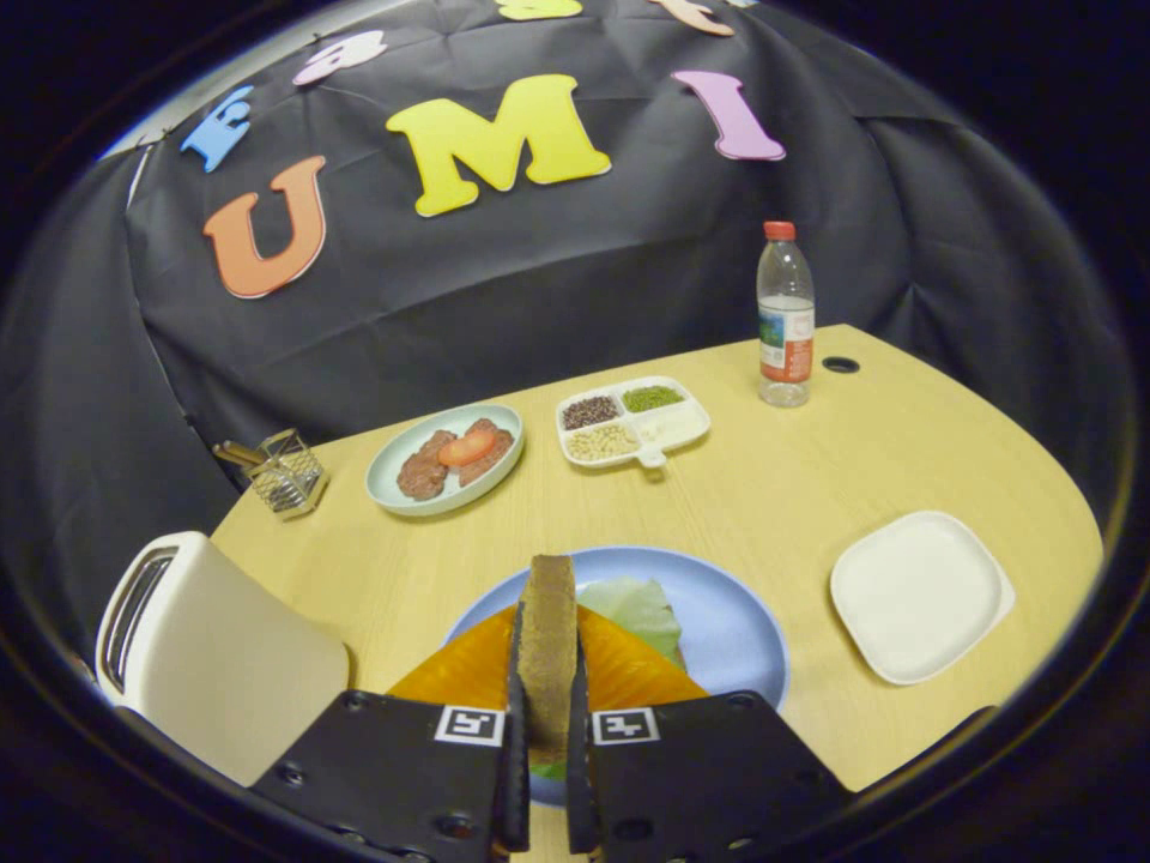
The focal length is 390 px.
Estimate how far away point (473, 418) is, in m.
0.515
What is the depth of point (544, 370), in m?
0.719
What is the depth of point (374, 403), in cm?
70.6
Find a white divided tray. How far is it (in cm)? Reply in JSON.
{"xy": [665, 427], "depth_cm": 39.8}
